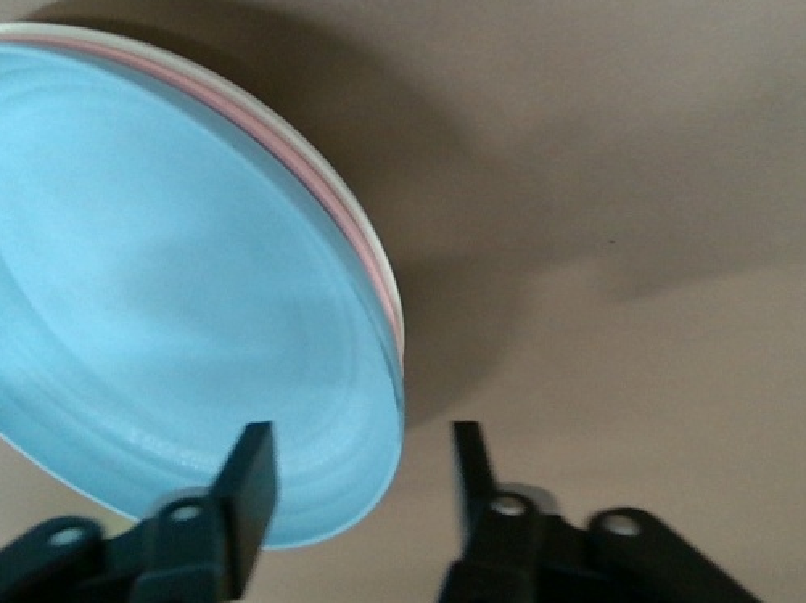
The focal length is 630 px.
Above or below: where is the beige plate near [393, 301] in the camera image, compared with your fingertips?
Above.

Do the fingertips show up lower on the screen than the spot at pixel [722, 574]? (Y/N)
N.

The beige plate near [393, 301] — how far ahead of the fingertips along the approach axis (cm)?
1.1

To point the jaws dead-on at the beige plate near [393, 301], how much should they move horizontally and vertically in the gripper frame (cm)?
0.8 right; 3.7 up

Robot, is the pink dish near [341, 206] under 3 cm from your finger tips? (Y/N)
N.

